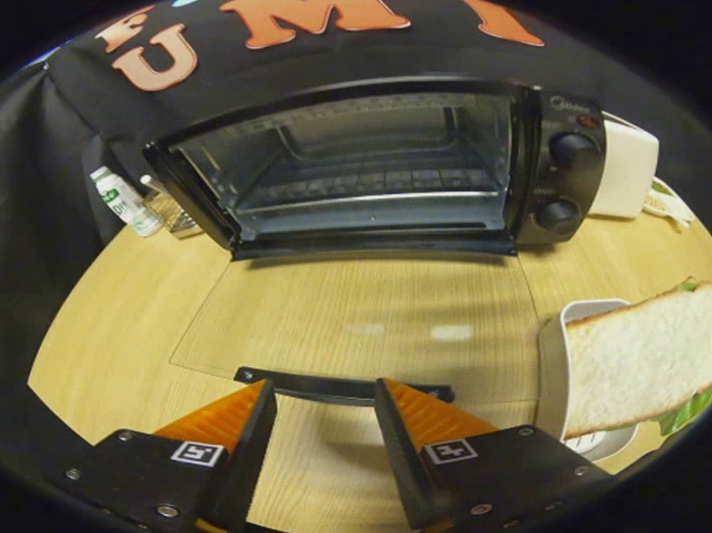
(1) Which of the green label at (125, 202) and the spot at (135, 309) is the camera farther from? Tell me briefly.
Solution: It's the green label at (125, 202).
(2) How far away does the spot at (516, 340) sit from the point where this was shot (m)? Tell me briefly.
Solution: The spot at (516, 340) sits about 0.203 m away.
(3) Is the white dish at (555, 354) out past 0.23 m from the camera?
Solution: no
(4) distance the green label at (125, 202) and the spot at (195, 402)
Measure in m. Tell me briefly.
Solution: roughly 0.463 m
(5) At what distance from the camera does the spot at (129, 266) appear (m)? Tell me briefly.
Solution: The camera is 0.431 m from the spot at (129, 266).
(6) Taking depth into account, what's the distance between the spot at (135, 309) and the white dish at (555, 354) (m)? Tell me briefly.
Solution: Best guess: 0.483 m.
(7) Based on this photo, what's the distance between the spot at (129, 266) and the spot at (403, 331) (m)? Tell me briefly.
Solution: About 0.495 m apart.
